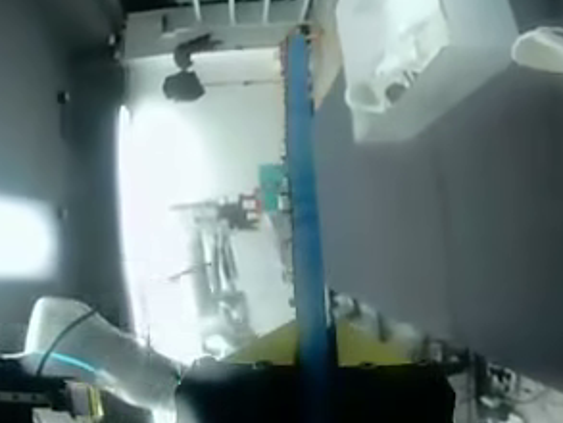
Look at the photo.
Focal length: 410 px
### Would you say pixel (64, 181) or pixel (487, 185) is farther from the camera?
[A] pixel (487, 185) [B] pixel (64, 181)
[B]

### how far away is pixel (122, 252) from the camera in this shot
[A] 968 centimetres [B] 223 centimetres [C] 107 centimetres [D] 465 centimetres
[D]

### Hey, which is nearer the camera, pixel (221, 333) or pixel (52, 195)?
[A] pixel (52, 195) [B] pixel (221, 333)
[B]

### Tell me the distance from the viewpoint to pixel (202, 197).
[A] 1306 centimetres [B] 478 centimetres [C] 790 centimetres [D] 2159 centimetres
[B]

